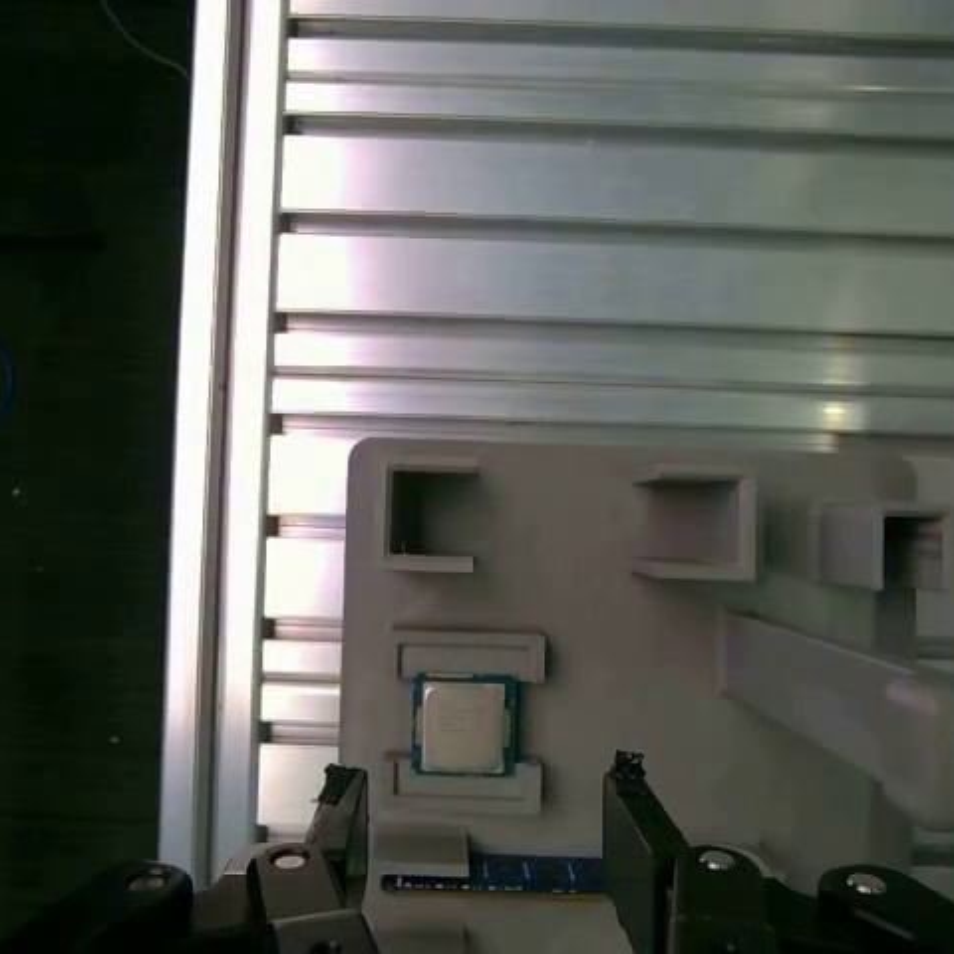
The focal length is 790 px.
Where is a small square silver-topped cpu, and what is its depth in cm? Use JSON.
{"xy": [466, 714], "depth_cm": 28.2}
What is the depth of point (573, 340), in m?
0.309
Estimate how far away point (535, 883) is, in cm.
27.6
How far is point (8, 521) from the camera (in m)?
1.178
